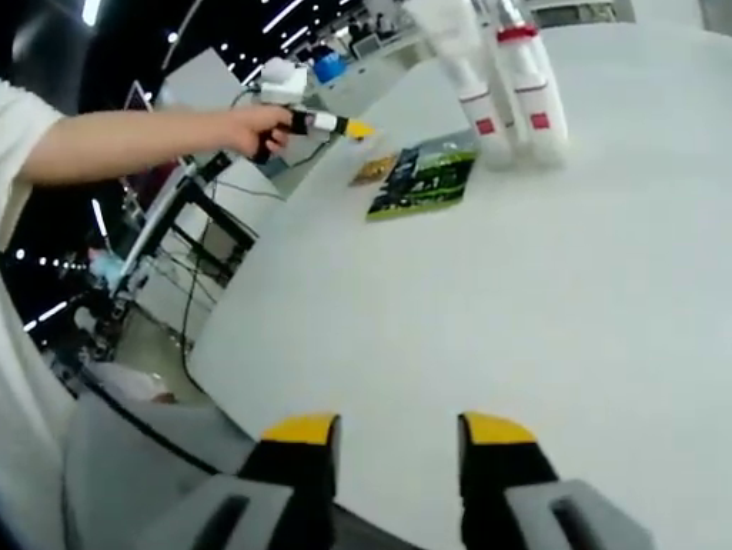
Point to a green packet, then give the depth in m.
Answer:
(425, 179), 0.314 m

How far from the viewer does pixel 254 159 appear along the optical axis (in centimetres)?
40.4

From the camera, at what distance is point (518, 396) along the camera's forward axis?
0.136 meters

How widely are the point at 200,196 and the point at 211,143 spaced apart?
15.54 inches

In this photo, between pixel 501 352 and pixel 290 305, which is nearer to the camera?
pixel 501 352

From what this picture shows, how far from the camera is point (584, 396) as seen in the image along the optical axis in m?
0.113

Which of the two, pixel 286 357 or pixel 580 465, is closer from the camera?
pixel 580 465

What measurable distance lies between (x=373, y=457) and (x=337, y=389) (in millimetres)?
63

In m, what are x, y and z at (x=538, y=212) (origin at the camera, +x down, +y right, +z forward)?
(-0.050, 0.133, 0.202)

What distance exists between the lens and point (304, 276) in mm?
335

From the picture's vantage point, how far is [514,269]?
18.6 cm

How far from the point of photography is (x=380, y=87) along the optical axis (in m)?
2.466

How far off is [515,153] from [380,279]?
0.189 m

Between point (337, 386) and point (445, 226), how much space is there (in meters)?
0.160

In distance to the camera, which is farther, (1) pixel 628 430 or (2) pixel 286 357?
(2) pixel 286 357

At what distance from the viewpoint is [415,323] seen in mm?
208

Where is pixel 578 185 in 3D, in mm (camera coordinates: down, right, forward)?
(-76, 172, 192)

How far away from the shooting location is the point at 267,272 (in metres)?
0.404

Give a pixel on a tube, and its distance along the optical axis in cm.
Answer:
(458, 50), 19.5 cm
